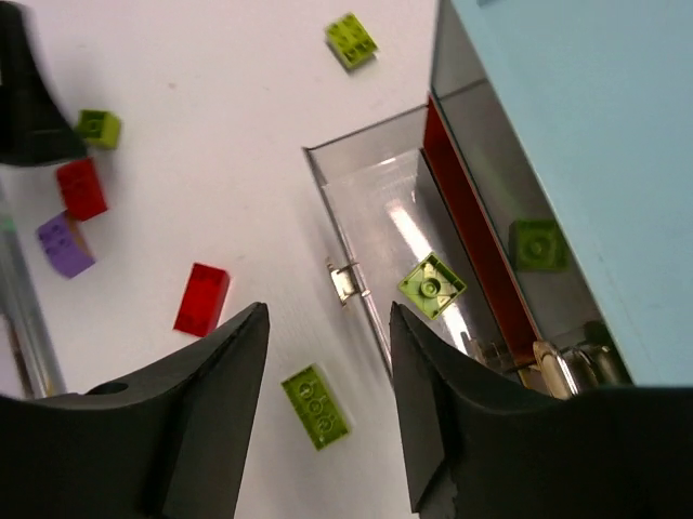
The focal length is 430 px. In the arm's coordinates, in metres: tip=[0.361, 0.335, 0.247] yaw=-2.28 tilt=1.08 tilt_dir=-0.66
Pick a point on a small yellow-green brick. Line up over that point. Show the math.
Small yellow-green brick: pixel (100, 127)
Spot straight below the gripper: (365, 335)
Gap right in the image ≈ -0.260 m
Gap up in the image ≈ 0.200 m
Image right, in the arm's axes = (cos(yaw), sin(yaw)) = (cos(-2.28), sin(-2.28)) = (-0.651, -0.759)
Image up, in the arm's axes = (-sin(yaw), cos(yaw)) = (0.759, -0.651)
Move = gap right × image right + gap up × image up = -0.260 × (-0.651, -0.759) + 0.200 × (0.759, -0.651) = (0.321, 0.067) m
Goal = tip + move = (0.361, 0.335) + (0.321, 0.067) = (0.682, 0.402) m
Distance to move = √(0.321² + 0.067²) = 0.328 m
Already lined up (within 0.02 m)? 0.328 ≥ 0.02, so no
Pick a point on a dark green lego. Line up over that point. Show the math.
Dark green lego: pixel (306, 389)
Spot straight below the gripper: (365, 335)
Gap right in the image ≈ -0.048 m
Gap up in the image ≈ -0.047 m
Image right, in the arm's axes = (cos(yaw), sin(yaw)) = (cos(-2.28), sin(-2.28)) = (-0.651, -0.759)
Image up, in the arm's axes = (-sin(yaw), cos(yaw)) = (0.759, -0.651)
Move = gap right × image right + gap up × image up = -0.048 × (-0.651, -0.759) + (-0.047) × (0.759, -0.651) = (-0.004, 0.067) m
Goal = tip + move = (0.361, 0.335) + (-0.004, 0.067) = (0.357, 0.402) m
Distance to move = √((-0.004)² + 0.067²) = 0.067 m
Already lined up (within 0.02 m)? 0.067 ≥ 0.02, so no
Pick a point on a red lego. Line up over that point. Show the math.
Red lego: pixel (208, 283)
Spot straight below the gripper: (365, 335)
Gap right in the image ≈ -0.139 m
Gap up in the image ≈ 0.044 m
Image right, in the arm's axes = (cos(yaw), sin(yaw)) = (cos(-2.28), sin(-2.28)) = (-0.651, -0.759)
Image up, in the arm's axes = (-sin(yaw), cos(yaw)) = (0.759, -0.651)
Move = gap right × image right + gap up × image up = -0.139 × (-0.651, -0.759) + 0.044 × (0.759, -0.651) = (0.124, 0.077) m
Goal = tip + move = (0.361, 0.335) + (0.124, 0.077) = (0.485, 0.412) m
Distance to move = √(0.124² + 0.077²) = 0.146 m
Already lined up (within 0.02 m)? 0.146 ≥ 0.02, so no
